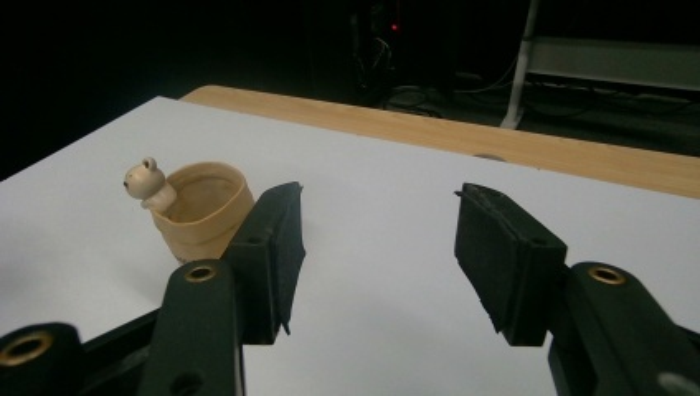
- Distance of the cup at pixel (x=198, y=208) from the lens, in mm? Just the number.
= 301
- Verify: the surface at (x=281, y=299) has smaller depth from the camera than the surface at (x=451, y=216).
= yes
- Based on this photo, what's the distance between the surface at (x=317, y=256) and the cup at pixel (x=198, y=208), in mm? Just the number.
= 108
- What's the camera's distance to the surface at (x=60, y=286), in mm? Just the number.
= 314
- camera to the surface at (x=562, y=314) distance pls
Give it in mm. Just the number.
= 71
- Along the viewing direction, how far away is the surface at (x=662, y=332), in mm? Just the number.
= 54
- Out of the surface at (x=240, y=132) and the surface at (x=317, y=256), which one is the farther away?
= surface at (x=240, y=132)
